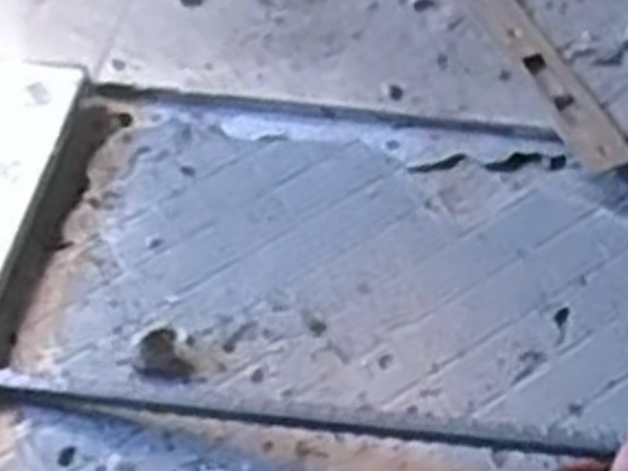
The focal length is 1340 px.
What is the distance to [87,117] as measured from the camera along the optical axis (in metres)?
0.695

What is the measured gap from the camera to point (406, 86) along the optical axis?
674 millimetres

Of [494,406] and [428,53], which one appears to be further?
[428,53]

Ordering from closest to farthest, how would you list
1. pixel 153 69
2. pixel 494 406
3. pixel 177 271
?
pixel 494 406 < pixel 177 271 < pixel 153 69

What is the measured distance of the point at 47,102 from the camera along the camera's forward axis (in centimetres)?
67.2

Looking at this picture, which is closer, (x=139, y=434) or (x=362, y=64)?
(x=139, y=434)

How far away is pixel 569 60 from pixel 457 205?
10.0 centimetres

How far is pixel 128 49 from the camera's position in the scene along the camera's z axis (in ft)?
2.320

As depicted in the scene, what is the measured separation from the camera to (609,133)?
63.5 centimetres

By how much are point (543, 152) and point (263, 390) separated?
18.0 cm

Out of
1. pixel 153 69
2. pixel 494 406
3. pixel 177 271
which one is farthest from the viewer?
pixel 153 69

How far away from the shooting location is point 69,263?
64.4 cm

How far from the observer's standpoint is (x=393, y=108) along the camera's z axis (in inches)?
26.47

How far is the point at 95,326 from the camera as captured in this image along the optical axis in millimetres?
622

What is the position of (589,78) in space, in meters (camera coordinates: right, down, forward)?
(0.137, -0.079, 0.661)

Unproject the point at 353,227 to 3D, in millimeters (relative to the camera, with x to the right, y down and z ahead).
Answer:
(19, -4, 639)

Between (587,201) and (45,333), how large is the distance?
25.7cm

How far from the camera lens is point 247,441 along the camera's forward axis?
579 millimetres

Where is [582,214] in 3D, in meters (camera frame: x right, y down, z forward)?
(0.127, -0.010, 0.626)

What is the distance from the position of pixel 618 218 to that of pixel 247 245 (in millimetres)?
175

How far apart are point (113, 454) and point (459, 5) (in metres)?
0.289

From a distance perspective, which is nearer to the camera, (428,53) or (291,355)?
(291,355)

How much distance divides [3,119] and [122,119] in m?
0.057
